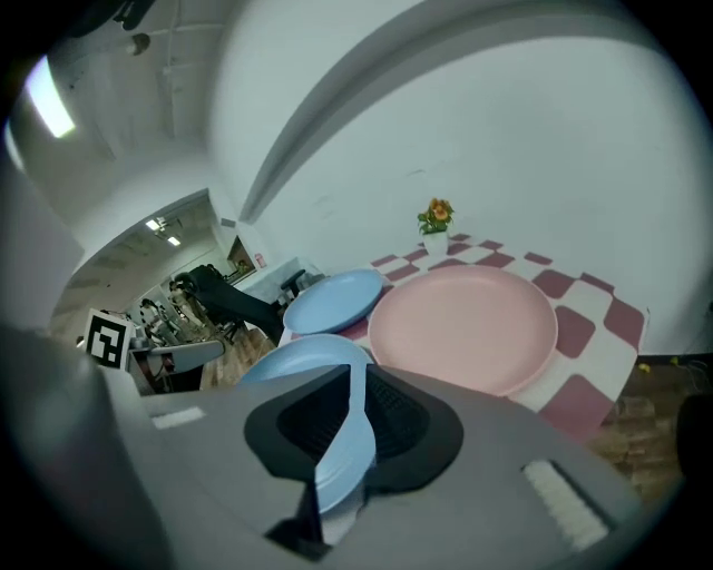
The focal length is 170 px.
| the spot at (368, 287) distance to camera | 39.3 centimetres |
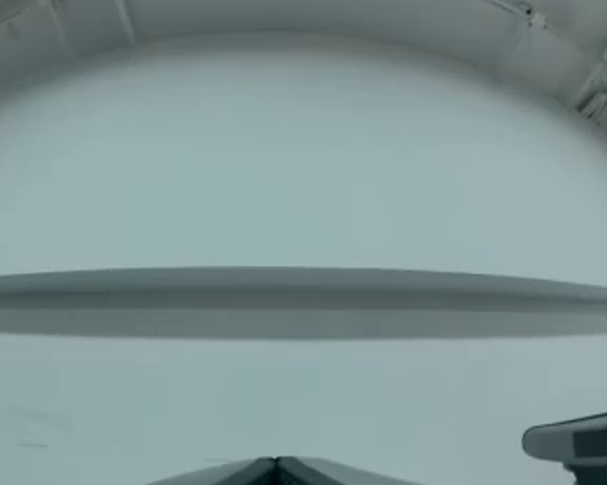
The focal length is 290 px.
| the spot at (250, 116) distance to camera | 107.4 centimetres |
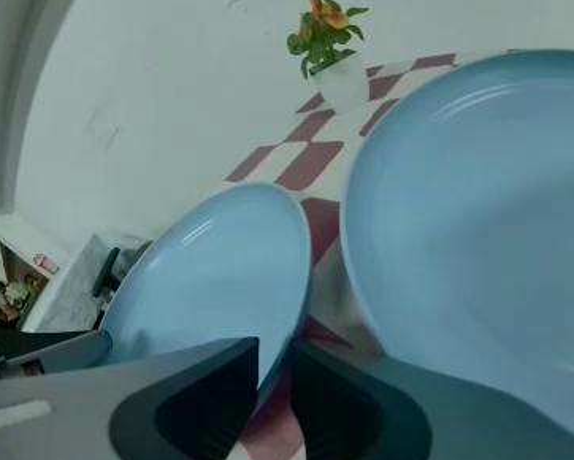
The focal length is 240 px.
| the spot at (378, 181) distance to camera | 14.7 centimetres |
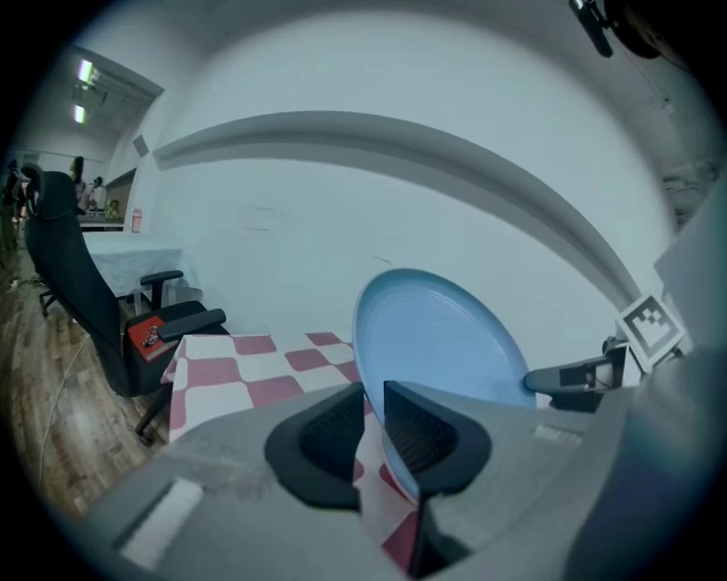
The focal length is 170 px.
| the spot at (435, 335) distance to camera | 18.3 centimetres |
